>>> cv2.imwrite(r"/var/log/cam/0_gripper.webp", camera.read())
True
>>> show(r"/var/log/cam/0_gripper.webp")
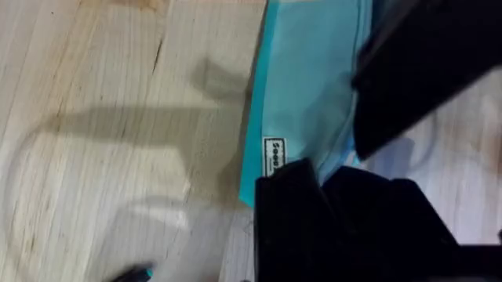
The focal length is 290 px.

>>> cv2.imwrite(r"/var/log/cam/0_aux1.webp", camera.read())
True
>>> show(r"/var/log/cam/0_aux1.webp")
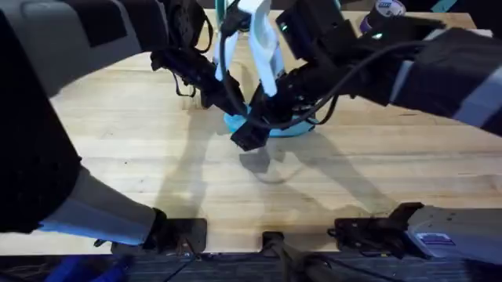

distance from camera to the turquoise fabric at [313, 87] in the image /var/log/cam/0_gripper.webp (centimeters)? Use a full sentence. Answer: By my estimate, the turquoise fabric at [313, 87] in the image /var/log/cam/0_gripper.webp is 19.8 centimeters from the camera.
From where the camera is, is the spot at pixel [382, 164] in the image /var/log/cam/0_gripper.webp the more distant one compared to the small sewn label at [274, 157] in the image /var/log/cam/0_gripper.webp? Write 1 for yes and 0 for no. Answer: 1
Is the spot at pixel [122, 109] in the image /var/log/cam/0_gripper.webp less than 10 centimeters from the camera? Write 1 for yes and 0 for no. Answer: 0
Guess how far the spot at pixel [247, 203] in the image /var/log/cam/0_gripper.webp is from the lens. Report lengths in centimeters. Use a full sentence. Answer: Looking through the camera, the spot at pixel [247, 203] in the image /var/log/cam/0_gripper.webp is about 25.0 centimeters away.
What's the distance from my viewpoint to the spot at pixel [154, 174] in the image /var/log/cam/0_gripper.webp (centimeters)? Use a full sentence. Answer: The spot at pixel [154, 174] in the image /var/log/cam/0_gripper.webp has a depth from the camera of 23.8 centimeters.
